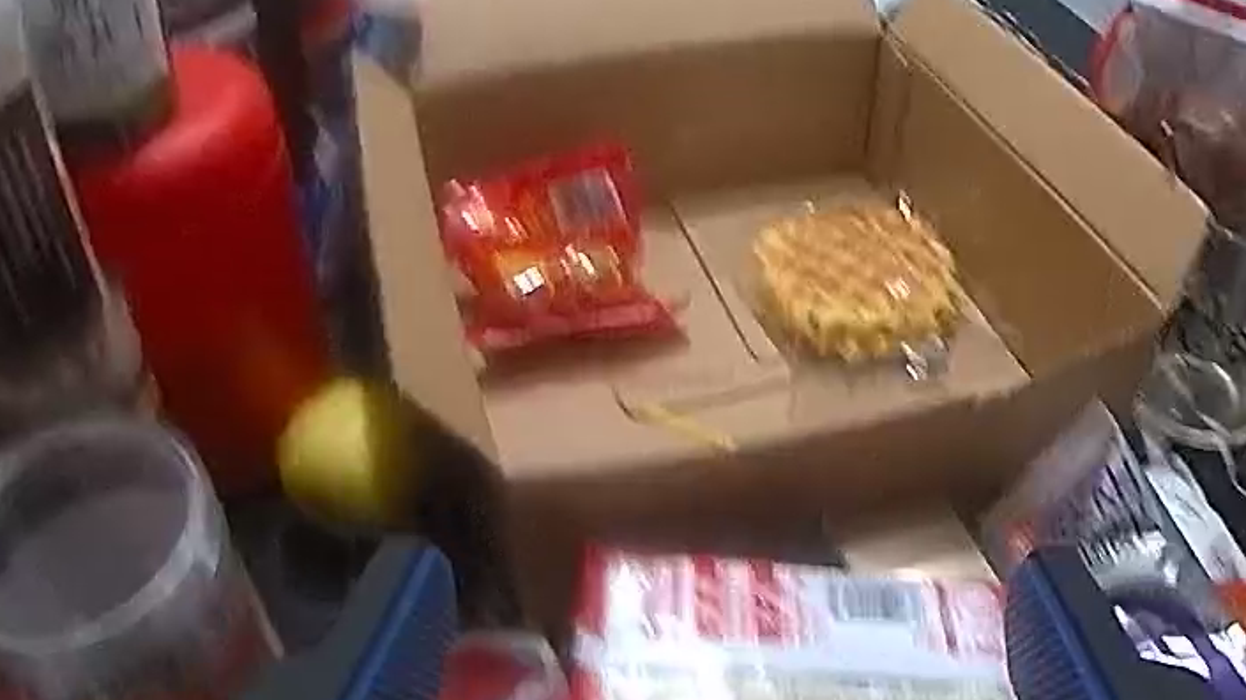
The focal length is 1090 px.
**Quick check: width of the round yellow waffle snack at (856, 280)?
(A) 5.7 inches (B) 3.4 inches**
B

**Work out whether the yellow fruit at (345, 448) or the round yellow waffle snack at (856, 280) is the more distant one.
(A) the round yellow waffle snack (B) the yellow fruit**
A

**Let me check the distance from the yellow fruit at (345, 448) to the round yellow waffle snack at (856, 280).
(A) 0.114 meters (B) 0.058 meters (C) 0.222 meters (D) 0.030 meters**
C

